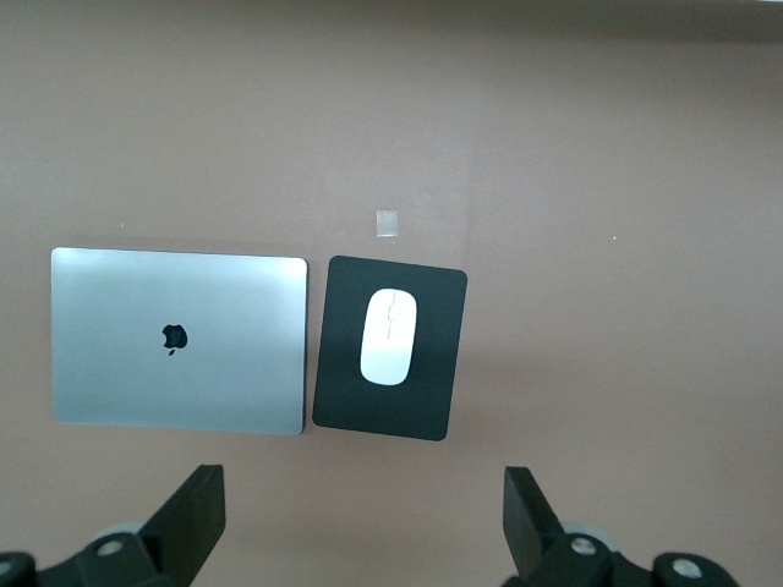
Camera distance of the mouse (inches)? About 22.1 in
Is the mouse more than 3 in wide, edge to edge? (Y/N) N
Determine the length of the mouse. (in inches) About 4.6 in
